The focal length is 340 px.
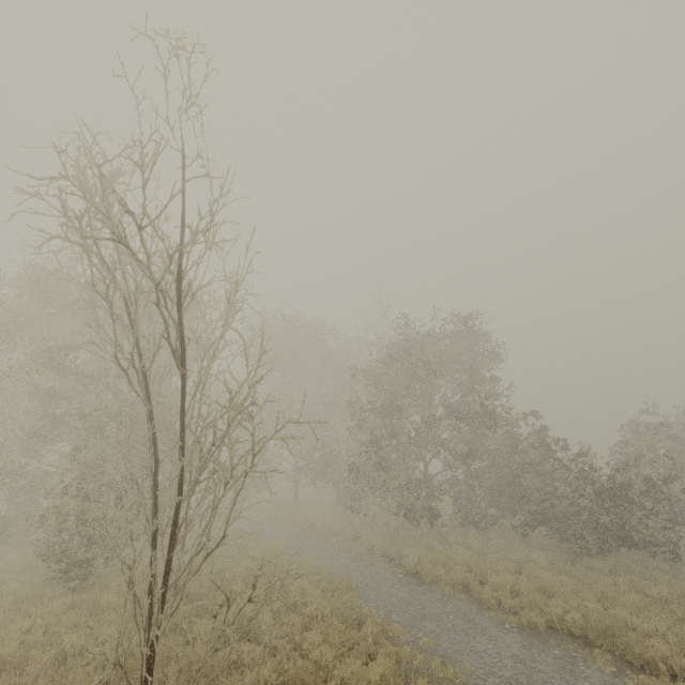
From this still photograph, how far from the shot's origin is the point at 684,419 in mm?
20766

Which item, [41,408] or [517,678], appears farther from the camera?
[41,408]

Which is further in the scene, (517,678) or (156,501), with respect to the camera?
(517,678)

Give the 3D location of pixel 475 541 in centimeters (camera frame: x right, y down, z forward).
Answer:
(625, 931, 1606)

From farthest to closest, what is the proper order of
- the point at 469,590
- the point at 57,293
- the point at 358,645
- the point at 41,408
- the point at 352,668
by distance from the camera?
the point at 57,293
the point at 41,408
the point at 469,590
the point at 358,645
the point at 352,668

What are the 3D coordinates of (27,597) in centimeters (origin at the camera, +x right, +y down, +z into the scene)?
(-915, 741, 995)

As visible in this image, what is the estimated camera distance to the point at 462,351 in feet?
64.7

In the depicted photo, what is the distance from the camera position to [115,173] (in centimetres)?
805

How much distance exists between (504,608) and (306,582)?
19.6 feet

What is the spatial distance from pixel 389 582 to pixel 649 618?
23.9 feet

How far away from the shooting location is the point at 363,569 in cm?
1355

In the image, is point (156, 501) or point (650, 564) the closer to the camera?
point (156, 501)

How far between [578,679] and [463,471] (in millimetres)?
10795

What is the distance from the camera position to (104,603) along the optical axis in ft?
29.9

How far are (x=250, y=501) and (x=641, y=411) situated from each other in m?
29.5

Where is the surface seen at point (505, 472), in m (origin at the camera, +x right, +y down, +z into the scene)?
(8.77, 6.99, 18.41)

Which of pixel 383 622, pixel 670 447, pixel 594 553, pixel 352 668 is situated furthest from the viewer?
pixel 670 447

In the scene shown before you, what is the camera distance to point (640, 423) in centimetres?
2452

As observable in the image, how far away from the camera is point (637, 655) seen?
7.32 meters

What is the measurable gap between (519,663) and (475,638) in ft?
3.92

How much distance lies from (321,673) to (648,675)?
6.81m

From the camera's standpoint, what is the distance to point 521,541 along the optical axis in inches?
660
